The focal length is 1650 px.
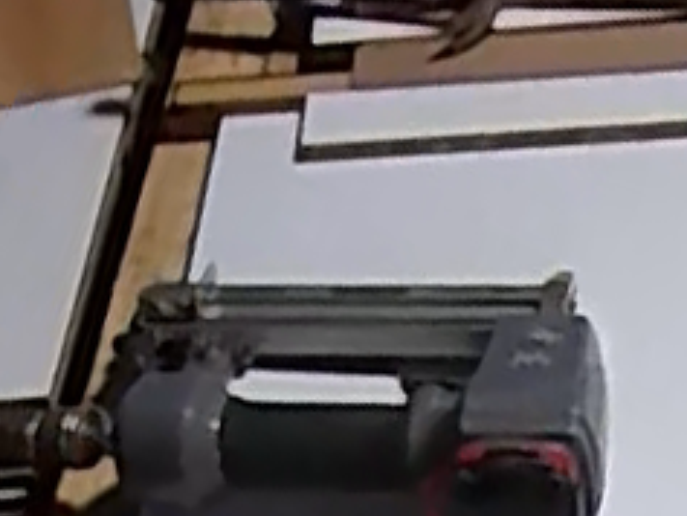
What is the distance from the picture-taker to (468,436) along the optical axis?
63.9cm

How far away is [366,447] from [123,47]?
1.839ft

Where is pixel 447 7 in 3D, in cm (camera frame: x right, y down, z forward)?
(6.1, -14.7, 96.3)

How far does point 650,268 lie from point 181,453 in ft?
0.95

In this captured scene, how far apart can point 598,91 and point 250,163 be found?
0.655ft

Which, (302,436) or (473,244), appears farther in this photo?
(473,244)

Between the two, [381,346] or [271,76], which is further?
[271,76]

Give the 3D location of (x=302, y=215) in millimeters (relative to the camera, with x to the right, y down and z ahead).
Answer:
(-22, -23, 907)

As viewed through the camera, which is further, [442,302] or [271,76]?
[271,76]

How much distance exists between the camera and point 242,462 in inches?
27.74

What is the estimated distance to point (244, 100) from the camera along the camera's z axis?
3.189ft

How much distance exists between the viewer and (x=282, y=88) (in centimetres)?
97.3

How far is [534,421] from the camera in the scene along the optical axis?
63.8cm

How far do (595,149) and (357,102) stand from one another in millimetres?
140

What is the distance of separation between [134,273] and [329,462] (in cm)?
22.5

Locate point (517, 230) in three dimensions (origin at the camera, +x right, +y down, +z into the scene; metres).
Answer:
(0.093, -0.015, 0.885)

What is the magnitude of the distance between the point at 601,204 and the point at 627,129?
0.149ft

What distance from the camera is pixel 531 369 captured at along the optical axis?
670 mm

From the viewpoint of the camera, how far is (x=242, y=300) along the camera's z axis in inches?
30.92

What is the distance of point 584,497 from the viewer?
25.20 inches

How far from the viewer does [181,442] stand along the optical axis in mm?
692

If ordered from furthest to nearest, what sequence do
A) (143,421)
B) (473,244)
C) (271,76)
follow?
1. (271,76)
2. (473,244)
3. (143,421)

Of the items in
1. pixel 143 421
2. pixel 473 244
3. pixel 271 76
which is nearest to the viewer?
pixel 143 421
